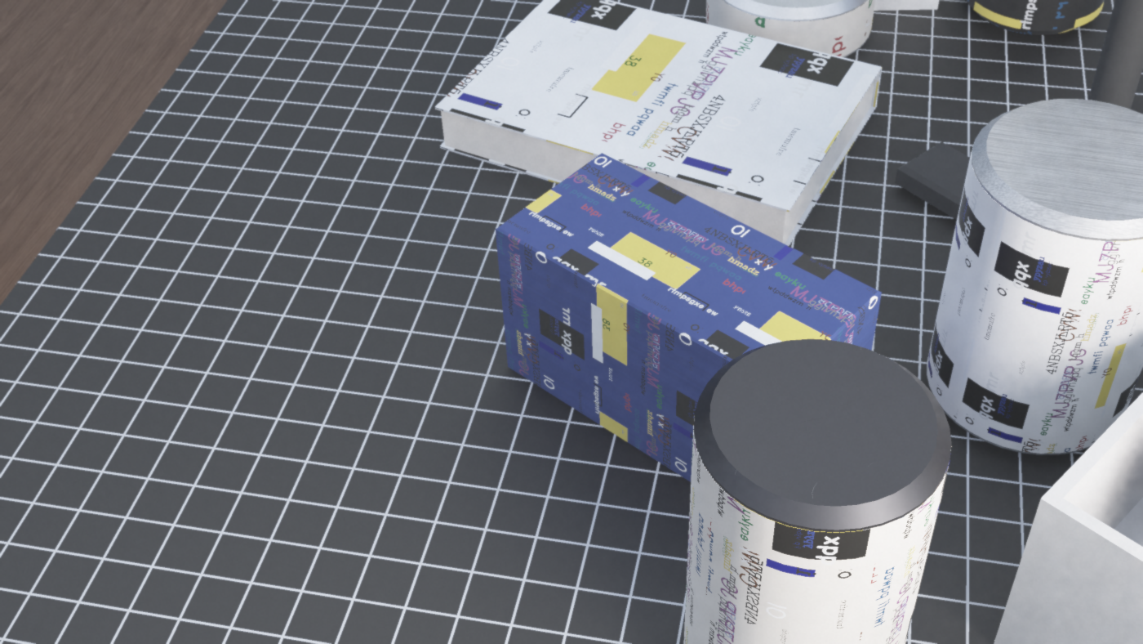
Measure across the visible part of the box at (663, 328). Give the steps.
True span ≈ 9.1 cm
Edge pixels: (612, 432), (722, 212)
Span in pixels = √((722 − 612)² + (432 − 212)²) = 246 px
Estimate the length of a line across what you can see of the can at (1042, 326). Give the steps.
True span ≈ 12.6 cm
Edge pixels: (1016, 451), (1090, 99)
Span in pixels = √((1090 − 1016)² + (451 − 99)²) = 360 px
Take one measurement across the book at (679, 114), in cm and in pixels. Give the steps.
True span ≈ 17.7 cm
Edge pixels: (481, 61), (842, 158)
Span in pixels = √((842 − 481)² + (158 − 61)²) = 374 px
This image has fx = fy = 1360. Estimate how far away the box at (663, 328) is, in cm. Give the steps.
Distance = focal length × true span / span in pixels = 1360 × 9.1 / 246 = 50.3 cm
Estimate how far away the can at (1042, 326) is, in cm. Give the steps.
Distance = focal length × true span / span in pixels = 1360 × 12.6 / 360 = 47.6 cm
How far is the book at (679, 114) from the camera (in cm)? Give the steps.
Distance = focal length × true span / span in pixels = 1360 × 17.7 / 374 = 64.4 cm
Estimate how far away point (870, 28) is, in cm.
69.6
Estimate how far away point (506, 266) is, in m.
0.50
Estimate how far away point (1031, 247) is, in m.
0.43
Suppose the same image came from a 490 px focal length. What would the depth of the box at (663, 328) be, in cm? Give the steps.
Distance = focal length × true span / span in pixels = 490 × 9.1 / 246 = 18.1 cm
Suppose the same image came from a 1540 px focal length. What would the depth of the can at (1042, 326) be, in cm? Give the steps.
Distance = focal length × true span / span in pixels = 1540 × 12.6 / 360 = 53.9 cm
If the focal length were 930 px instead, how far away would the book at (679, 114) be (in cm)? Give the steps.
Distance = focal length × true span / span in pixels = 930 × 17.7 / 374 = 44.0 cm
